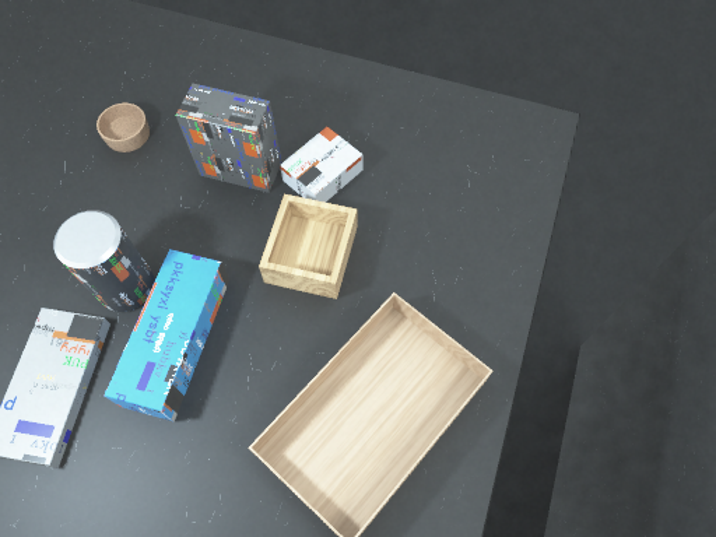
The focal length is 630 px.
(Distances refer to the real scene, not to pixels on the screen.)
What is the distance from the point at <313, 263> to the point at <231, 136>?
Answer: Approx. 0.171 m.
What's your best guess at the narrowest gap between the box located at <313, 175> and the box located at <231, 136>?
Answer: Approx. 0.010 m.
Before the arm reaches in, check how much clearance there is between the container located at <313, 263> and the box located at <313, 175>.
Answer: Approx. 0.013 m.
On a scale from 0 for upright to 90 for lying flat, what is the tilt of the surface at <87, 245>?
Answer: Approx. 90 degrees.
